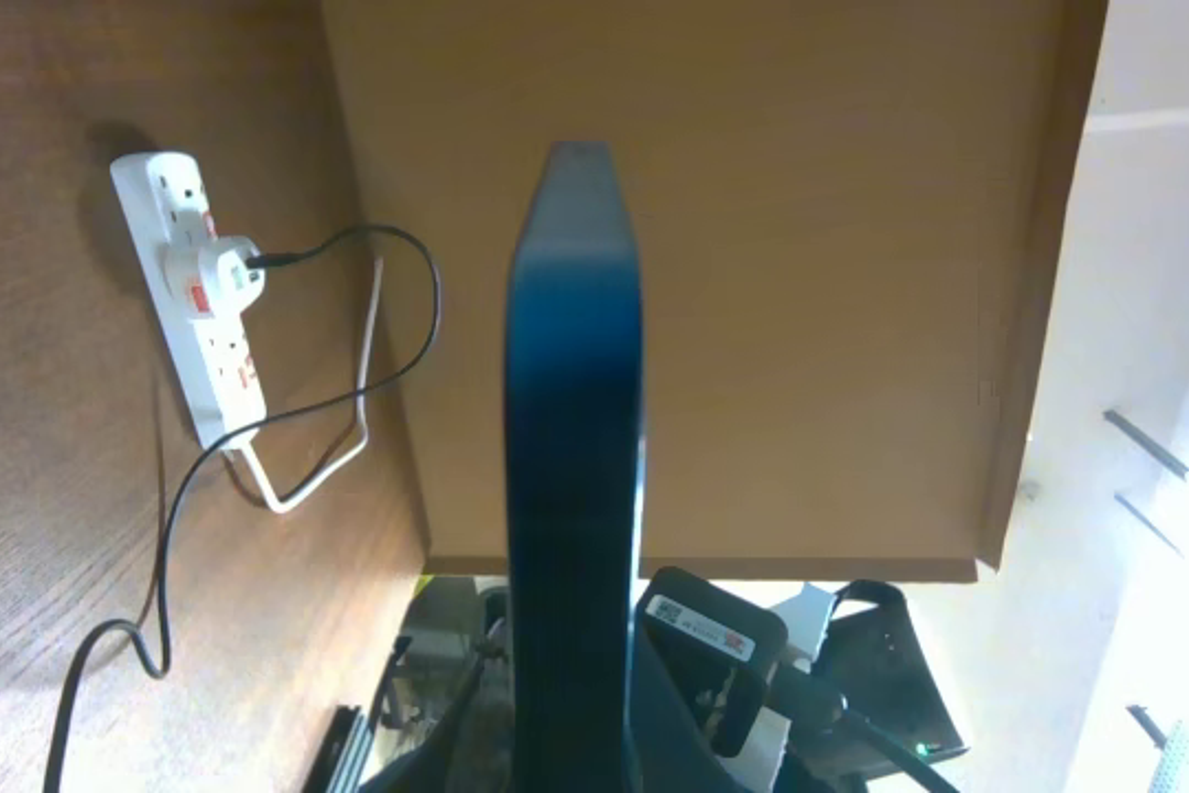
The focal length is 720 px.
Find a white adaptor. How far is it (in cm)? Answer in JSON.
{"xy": [201, 283], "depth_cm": 44.6}
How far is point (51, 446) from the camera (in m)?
0.384
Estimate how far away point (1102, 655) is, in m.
2.949
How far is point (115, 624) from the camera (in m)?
0.421
